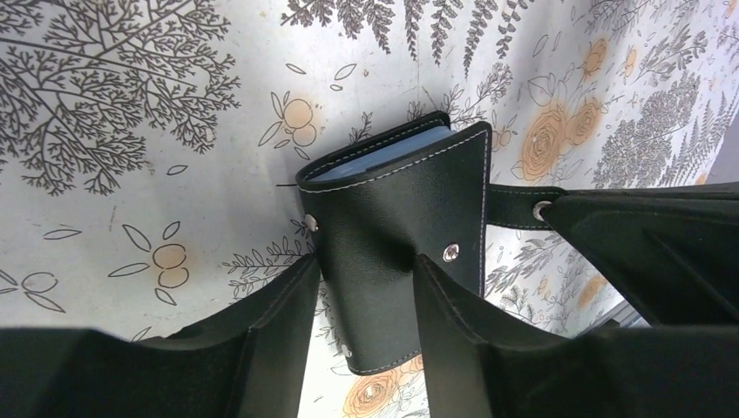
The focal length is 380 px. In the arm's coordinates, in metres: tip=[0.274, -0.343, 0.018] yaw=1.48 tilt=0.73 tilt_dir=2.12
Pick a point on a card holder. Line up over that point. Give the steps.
Card holder: pixel (396, 209)
Where the gripper would land: (366, 260)
Gap right in the picture ≈ 0.007 m
Gap up in the picture ≈ 0.025 m
Picture right, in the arm's axes = (cos(yaw), sin(yaw)) = (cos(1.48), sin(1.48)) = (0.091, 0.996)
Picture up, in the arm's axes = (-sin(yaw), cos(yaw)) = (-0.996, 0.091)
Move = gap right · picture right + gap up · picture up = 0.007 · (0.091, 0.996) + 0.025 · (-0.996, 0.091) = (-0.024, 0.009) m
Goal = tip + move = (0.274, -0.343) + (-0.024, 0.009) = (0.250, -0.334) m
Length of the move = √((-0.024)² + 0.009²) = 0.026 m
Already lined up (within 0.02 m)? 0.026 ≥ 0.02, so no
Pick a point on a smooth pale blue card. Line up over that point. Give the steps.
Smooth pale blue card: pixel (411, 144)
Where the gripper would land: (366, 260)
Gap right in the picture ≈ 0.023 m
Gap up in the picture ≈ 0.043 m
Picture right, in the arm's axes = (cos(yaw), sin(yaw)) = (cos(1.48), sin(1.48)) = (0.091, 0.996)
Picture up, in the arm's axes = (-sin(yaw), cos(yaw)) = (-0.996, 0.091)
Move = gap right · picture right + gap up · picture up = 0.023 · (0.091, 0.996) + 0.043 · (-0.996, 0.091) = (-0.041, 0.027) m
Goal = tip + move = (0.274, -0.343) + (-0.041, 0.027) = (0.233, -0.316) m
Length of the move = √((-0.041)² + 0.027²) = 0.049 m
Already lined up (within 0.02 m)? 0.049 ≥ 0.02, so no
